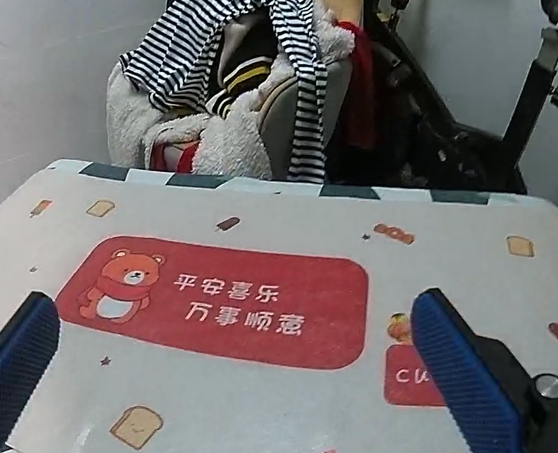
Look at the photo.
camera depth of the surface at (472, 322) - 464 mm
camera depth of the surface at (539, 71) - 839 mm
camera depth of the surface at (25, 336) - 88 mm
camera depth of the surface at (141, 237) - 622 mm
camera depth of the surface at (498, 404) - 76 mm
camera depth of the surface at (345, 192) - 704 mm
